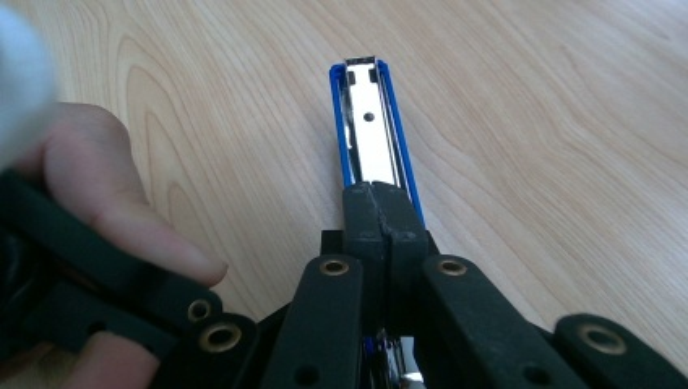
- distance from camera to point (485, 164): 0.168 m.
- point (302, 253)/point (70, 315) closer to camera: Point (70, 315).
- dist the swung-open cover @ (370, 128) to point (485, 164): 0.069 m.
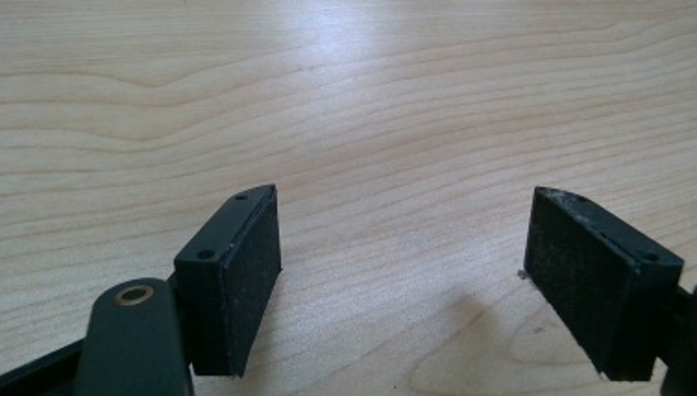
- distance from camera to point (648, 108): 0.165 m.
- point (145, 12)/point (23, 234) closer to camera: Point (23, 234).
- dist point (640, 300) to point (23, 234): 0.141 m.
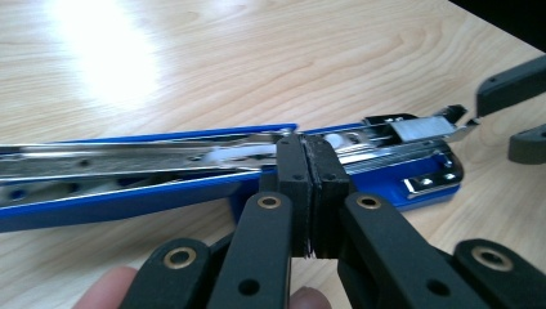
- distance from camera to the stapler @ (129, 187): 0.094 m.
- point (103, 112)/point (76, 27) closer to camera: Point (103, 112).
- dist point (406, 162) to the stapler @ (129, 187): 0.124 m.
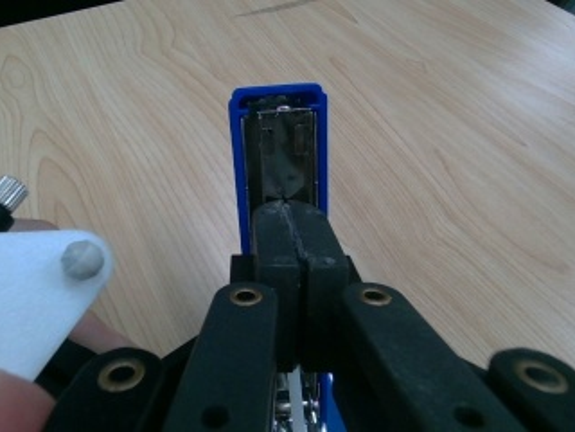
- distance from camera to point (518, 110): 0.290 m.
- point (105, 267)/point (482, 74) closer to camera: Point (105, 267).
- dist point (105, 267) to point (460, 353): 0.177 m.
